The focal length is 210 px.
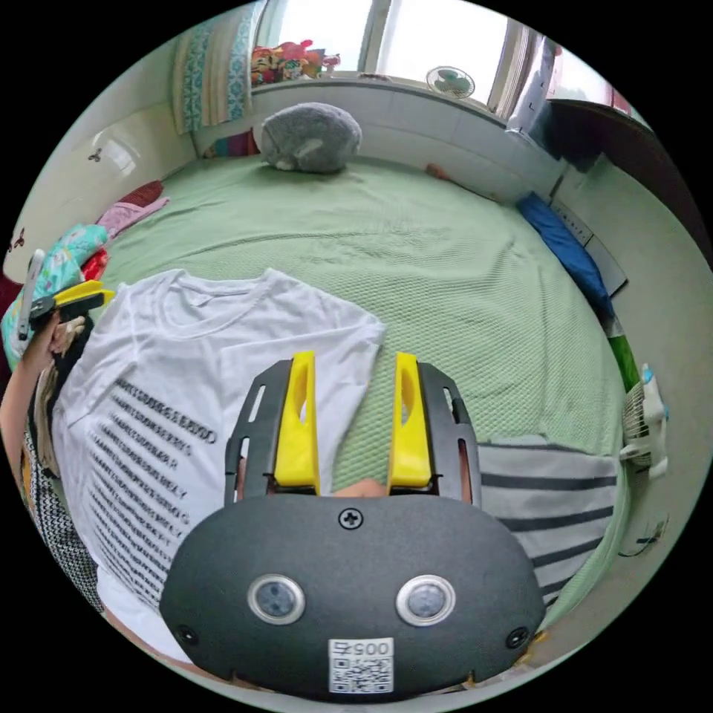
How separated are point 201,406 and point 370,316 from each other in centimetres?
25.5

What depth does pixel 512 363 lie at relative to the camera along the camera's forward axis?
0.940ft

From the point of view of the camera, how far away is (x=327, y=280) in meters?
0.320

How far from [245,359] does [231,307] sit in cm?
9.2

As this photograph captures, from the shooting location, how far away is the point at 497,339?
1.006 feet

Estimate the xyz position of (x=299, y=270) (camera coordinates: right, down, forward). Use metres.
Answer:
(-0.103, -0.155, 0.333)

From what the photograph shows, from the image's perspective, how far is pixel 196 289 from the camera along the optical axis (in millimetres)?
284

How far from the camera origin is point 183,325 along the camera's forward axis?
248 millimetres

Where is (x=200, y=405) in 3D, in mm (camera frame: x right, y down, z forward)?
(-201, 58, 214)

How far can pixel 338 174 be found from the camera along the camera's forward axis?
0.655m

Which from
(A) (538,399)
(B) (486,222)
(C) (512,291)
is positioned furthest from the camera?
(B) (486,222)

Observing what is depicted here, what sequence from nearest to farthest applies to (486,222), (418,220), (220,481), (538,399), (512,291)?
(220,481)
(538,399)
(512,291)
(418,220)
(486,222)

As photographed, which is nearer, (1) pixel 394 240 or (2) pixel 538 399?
(2) pixel 538 399

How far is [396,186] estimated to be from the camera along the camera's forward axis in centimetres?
63.2

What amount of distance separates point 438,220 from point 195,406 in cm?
72.3

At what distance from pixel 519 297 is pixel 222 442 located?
611 millimetres

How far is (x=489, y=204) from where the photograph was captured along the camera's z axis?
0.720 meters

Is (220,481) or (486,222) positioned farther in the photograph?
(486,222)

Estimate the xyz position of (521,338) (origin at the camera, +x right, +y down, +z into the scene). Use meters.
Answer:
(0.306, -0.041, 0.319)

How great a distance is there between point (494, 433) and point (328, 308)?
0.917 feet

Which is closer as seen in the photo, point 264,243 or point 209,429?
point 209,429

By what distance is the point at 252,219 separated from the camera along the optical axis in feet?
1.385

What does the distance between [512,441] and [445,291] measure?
0.267m
